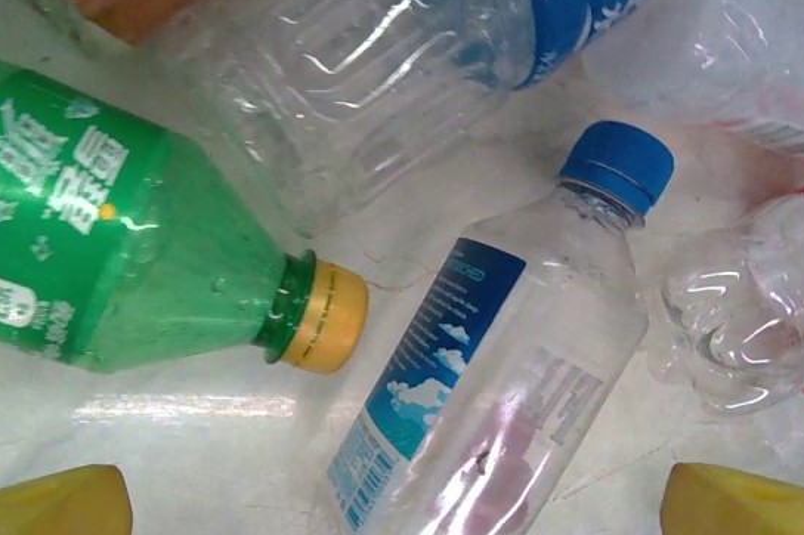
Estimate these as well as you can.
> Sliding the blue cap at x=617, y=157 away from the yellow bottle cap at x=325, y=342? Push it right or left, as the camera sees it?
right
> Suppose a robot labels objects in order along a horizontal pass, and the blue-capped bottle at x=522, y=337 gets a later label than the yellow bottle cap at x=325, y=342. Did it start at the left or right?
left
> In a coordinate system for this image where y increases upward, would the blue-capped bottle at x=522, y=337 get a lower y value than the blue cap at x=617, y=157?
yes
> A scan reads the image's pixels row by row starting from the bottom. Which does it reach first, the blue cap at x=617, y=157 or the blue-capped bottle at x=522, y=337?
the blue-capped bottle
